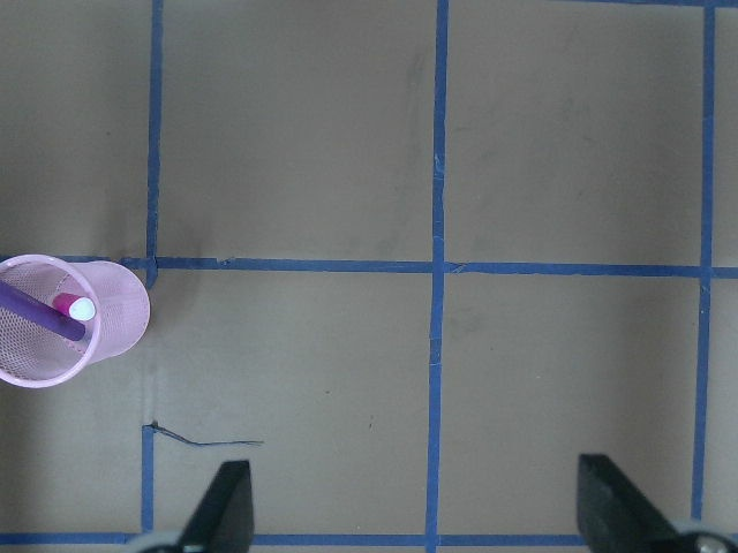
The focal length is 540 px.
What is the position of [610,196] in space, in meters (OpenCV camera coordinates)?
(0.210, -0.071, 0.472)

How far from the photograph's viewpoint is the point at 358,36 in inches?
18.20

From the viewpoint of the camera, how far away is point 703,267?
47.6 centimetres

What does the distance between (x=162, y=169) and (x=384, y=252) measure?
20.3cm

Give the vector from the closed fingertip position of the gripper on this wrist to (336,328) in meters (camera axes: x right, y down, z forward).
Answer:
(-0.042, -0.012, 0.306)

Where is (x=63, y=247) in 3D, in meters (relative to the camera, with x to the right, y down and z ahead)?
(-0.263, -0.025, 0.458)

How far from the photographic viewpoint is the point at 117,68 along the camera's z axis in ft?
1.496

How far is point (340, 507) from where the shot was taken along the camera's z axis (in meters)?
0.469

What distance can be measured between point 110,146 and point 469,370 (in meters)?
0.365

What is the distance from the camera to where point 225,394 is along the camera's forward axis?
1.523 ft

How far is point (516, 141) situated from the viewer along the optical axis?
46.8 centimetres

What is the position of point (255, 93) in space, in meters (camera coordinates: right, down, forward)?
(-0.100, -0.157, 0.460)

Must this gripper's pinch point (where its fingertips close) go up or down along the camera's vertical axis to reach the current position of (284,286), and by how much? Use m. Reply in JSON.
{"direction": "up", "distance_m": 0.049}

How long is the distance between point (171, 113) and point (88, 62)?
8.2cm

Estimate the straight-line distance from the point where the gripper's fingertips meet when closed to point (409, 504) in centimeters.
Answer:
34.3

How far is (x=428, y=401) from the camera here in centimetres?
47.0

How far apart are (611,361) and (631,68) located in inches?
10.19

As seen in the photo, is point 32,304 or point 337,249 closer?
point 32,304

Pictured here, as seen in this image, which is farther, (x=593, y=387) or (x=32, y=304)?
(x=593, y=387)

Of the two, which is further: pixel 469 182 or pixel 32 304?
pixel 469 182

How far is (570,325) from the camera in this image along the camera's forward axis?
1.552 feet

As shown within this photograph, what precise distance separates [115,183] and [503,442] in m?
0.404

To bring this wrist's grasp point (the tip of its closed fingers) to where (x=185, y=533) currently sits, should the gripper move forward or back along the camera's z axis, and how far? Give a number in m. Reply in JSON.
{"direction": "back", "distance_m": 0.049}

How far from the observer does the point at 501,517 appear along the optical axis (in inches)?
18.66

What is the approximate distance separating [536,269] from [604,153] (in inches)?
4.64
